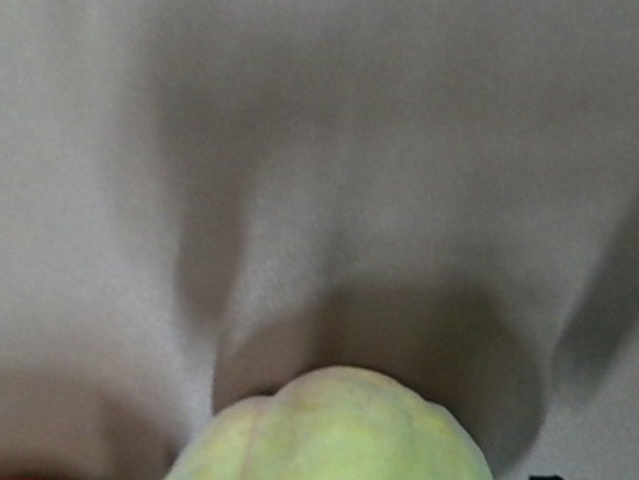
1. depth from camera for the spot at (374,457)
Around 0.134 meters.
2. Say which is more distant from the camera: the spot at (580,155) or the spot at (182,240).
The spot at (182,240).
3. Where along the depth axis is the spot at (476,159), counting from the camera?
Around 0.139 meters.
4. In terms of depth, which comes first from the camera: the spot at (65,211) or the spot at (307,33)?
The spot at (307,33).
5. How far is the spot at (65,211) located from the spot at (399,417)?
Around 0.086 meters.
